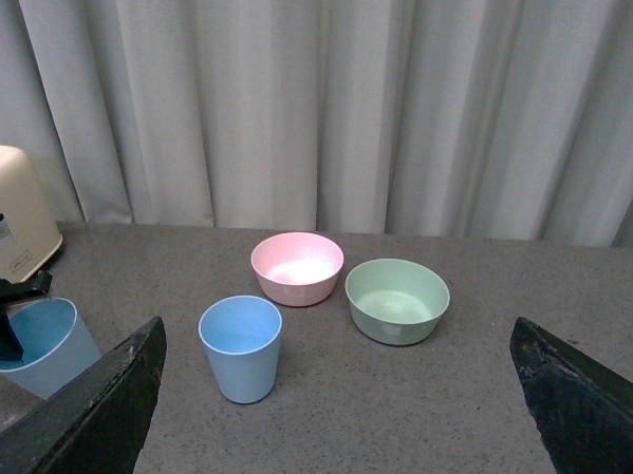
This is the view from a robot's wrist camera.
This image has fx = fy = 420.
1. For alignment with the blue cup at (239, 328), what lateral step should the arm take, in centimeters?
left: 6.7cm
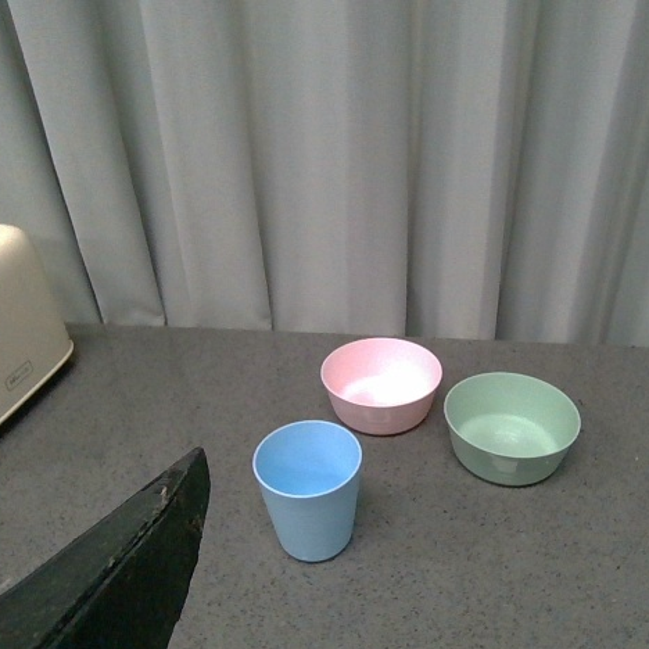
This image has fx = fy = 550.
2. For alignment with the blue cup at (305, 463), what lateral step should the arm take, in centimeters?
left: 6.8cm
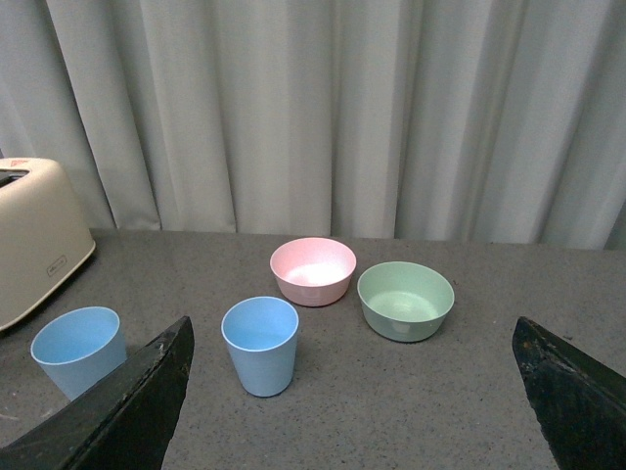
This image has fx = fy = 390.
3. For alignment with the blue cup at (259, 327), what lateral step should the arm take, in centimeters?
left: 6.9cm
